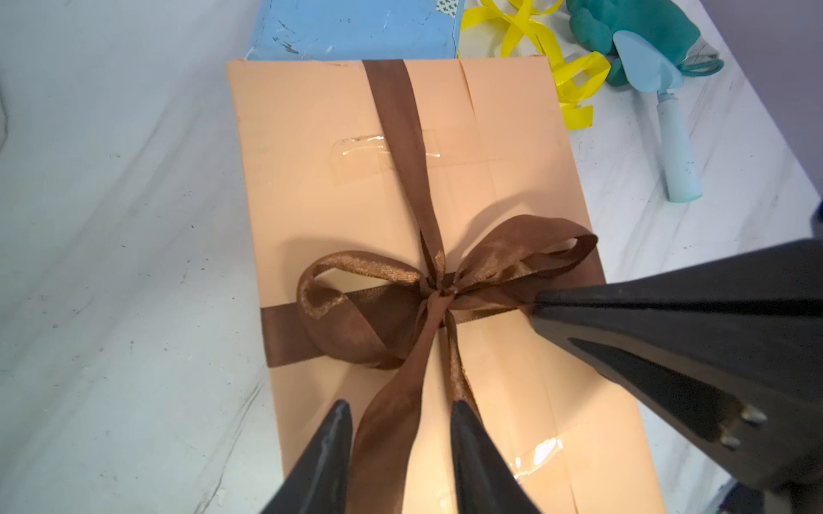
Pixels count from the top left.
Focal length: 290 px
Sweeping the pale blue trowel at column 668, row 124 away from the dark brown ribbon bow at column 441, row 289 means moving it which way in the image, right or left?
right
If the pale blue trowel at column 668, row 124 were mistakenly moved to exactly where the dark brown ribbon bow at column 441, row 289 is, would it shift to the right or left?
left
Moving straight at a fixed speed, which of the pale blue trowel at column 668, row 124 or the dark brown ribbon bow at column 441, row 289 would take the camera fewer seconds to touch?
the dark brown ribbon bow
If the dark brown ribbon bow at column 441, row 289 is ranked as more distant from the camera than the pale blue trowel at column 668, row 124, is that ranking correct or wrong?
wrong
